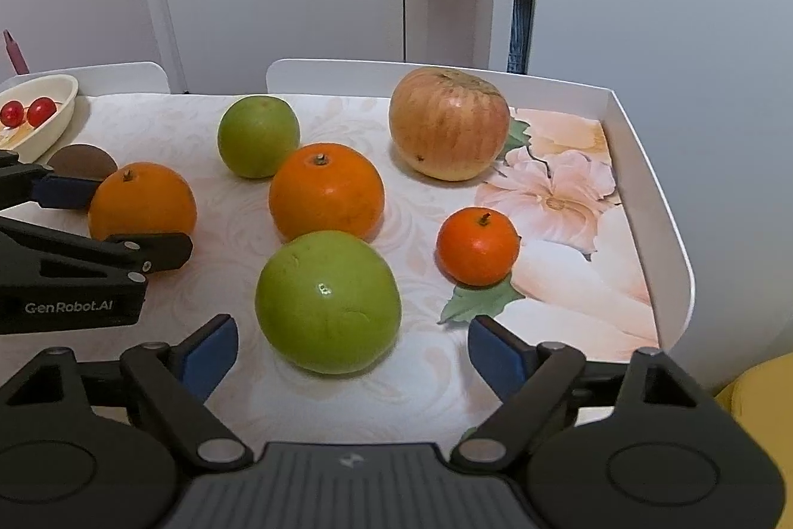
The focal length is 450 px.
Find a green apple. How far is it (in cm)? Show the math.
Pixel: (325, 297)
Opposite edges: (277, 251), (381, 355)
Span in the image = sqrt((381 - 277)**2 + (355 - 251)**2) = 147 px
True span ~ 5.4 cm
Distance from the camera = focal length * true span / span in the image = 450 * 5.4 / 147 = 16.5 cm
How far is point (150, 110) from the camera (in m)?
0.367
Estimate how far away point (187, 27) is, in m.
1.268
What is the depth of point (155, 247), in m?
0.187
